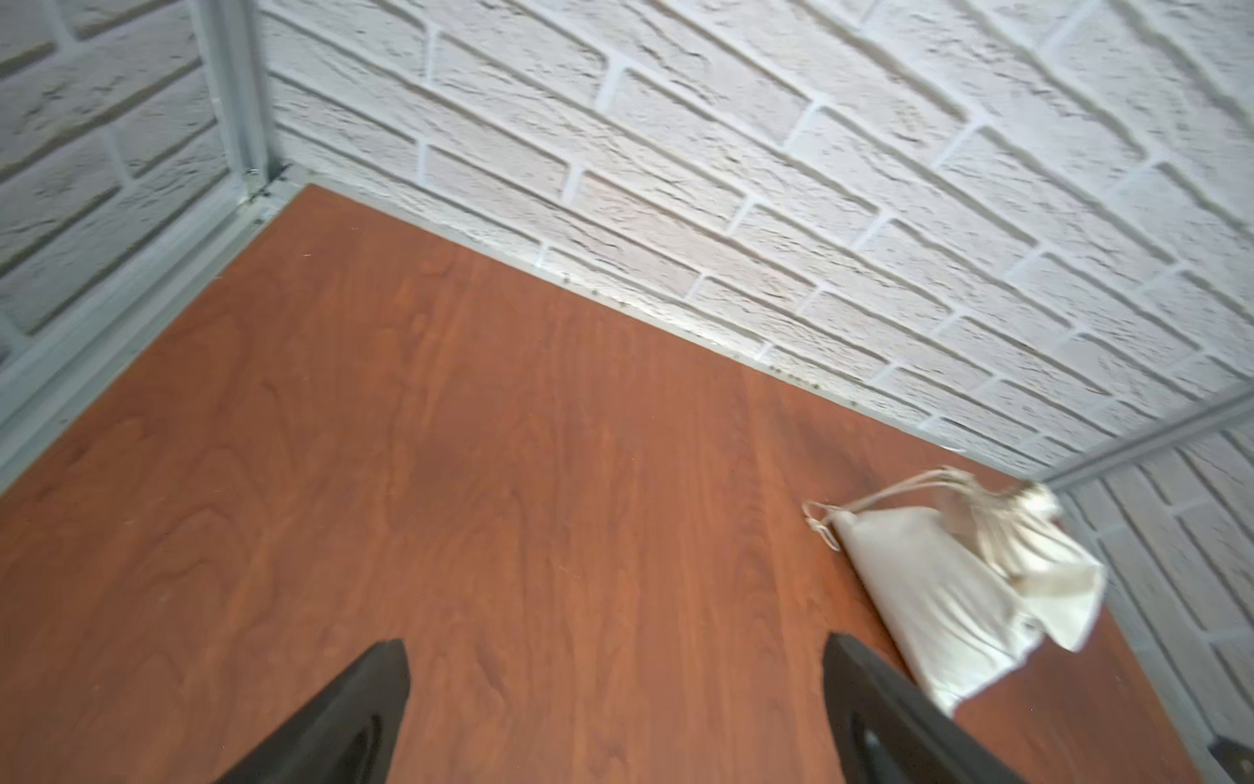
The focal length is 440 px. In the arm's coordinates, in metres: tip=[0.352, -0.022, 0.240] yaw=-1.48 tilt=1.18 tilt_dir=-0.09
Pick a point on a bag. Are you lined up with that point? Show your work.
Bag: pixel (950, 597)
Where the gripper would land if lowered straight down: (468, 732)
Error right in the image ~ 0.378 m
Error up in the image ~ 0.095 m
Image right, in the arm's axes = (cos(yaw), sin(yaw)) = (cos(-1.48), sin(-1.48)) = (0.091, -0.996)
Image up, in the arm's axes = (-sin(yaw), cos(yaw)) = (0.996, 0.091)
Move = error right * image right + error up * image up = 0.378 * (0.091, -0.996) + 0.095 * (0.996, 0.091) = (0.129, -0.368) m
New position = tip + move = (0.352, -0.022) + (0.129, -0.368) = (0.481, -0.390) m
Distance to move = sqrt(0.129**2 + (-0.368)**2) = 0.390 m
Lined up (within 0.02 m)? 0.390 >= 0.02, so no
